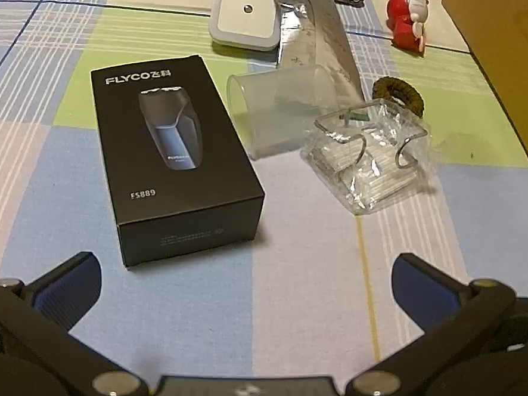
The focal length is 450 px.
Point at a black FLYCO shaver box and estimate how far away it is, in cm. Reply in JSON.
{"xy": [186, 189], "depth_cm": 23.1}
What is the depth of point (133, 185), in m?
0.228
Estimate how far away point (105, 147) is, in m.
0.242
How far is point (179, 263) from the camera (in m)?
0.248
